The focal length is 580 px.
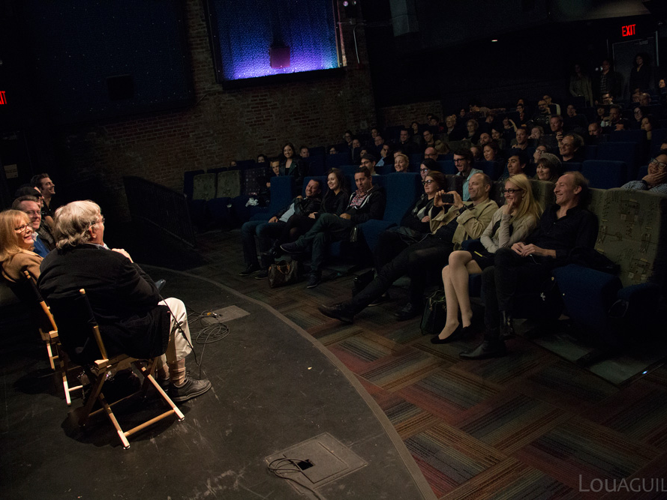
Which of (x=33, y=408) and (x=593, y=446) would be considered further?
(x=33, y=408)

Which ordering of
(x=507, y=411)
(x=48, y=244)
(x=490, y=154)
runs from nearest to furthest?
(x=507, y=411) → (x=48, y=244) → (x=490, y=154)

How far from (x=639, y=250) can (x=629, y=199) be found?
0.96 feet

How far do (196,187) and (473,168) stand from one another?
552cm

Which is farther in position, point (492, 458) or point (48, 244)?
point (48, 244)

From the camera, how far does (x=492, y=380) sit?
3146 mm

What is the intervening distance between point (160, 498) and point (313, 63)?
1023cm

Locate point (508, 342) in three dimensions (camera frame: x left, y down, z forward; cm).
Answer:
(-108, 57, 360)

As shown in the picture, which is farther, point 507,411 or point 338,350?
point 338,350

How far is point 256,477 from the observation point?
2445mm

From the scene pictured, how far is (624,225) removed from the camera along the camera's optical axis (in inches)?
129

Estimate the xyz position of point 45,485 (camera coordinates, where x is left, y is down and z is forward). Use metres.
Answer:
(1.27, 1.04, 2.55)

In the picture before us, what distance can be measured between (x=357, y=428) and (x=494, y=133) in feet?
18.5

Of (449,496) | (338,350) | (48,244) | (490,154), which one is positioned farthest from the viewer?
(490,154)

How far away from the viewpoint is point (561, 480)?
2.28 m

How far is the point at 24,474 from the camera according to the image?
2.64m

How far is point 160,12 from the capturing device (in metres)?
10.2

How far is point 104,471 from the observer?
2614 millimetres

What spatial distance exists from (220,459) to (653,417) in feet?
6.42

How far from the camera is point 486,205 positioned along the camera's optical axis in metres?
4.04

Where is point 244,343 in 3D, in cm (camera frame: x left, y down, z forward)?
(61, 64, 398)

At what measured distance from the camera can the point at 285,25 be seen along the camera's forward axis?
11.0m

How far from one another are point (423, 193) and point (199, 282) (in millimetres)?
2378
